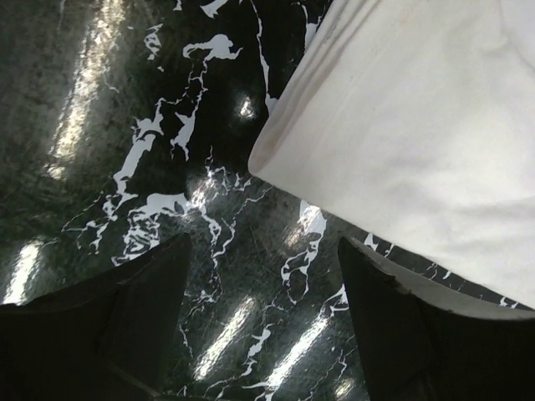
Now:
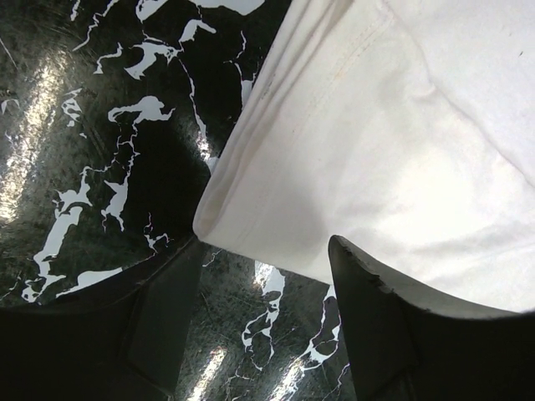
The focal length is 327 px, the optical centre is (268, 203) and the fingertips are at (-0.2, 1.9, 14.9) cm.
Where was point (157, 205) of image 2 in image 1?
[219, 140]
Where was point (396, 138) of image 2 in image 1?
[455, 92]
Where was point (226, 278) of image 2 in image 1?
[273, 215]
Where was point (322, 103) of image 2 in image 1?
[383, 50]
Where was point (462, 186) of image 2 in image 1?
[519, 150]
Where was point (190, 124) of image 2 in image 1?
[254, 64]
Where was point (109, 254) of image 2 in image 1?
[174, 180]
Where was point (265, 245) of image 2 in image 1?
[313, 188]
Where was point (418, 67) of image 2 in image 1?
[491, 15]
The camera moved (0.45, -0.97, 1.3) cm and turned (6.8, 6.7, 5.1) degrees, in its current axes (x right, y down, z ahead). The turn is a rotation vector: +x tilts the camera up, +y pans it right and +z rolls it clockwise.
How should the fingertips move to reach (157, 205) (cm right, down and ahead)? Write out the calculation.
Match in image 1: (219, 140)
Lens distortion: small
With the camera's turn undone = (219, 140) rotated by (-6.8, -6.7, -5.1) degrees = (176, 185)
Parallax in y = 185 - 205 = -20 px
Pixels from centre = 185 - 203 = -18 px
Depth = (focal length * move down - pixels from centre * move ahead) / parallax = (327 * (-0.97) - (-18) * 1.3) / (-20) = (-317.19 - (-23.4)) / (-20) = -293.79 / (-20) = 14.7 cm
Right of the camera = (x - centre x) * depth / focal length = (157 - 268) * 14.7 / 327 = -5.0 cm
Down from the camera = (y - centre y) * depth / focal length = (205 - 203) * 14.7 / 327 = 0.1 cm
Offset = (right, down, depth) - fingertips = (-5.0, 0.1, 14.7) - (-0.2, 1.9, 14.9) = (-4.8, -1.8, -0.2) cm
Would the fingertips close on that exact spot? maybe
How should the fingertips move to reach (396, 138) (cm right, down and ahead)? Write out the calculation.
Match in image 1: (455, 92)
Lens distortion: small, but the point shifts too little to triangulate reliably
Depth ≈ 16.6 cm
Right of the camera = (x - centre x) * depth / focal length = (396 - 268) * 16.6 / 327 = 6.5 cm
Down from the camera = (y - centre y) * depth / focal length = (138 - 203) * 16.6 / 327 = -3.3 cm
Offset = (right, down, depth) - fingertips = (6.5, -3.3, 16.6) - (-0.2, 1.9, 14.9) = (6.7, -5.2, 1.7) cm
Would the fingertips close on that exact spot? no
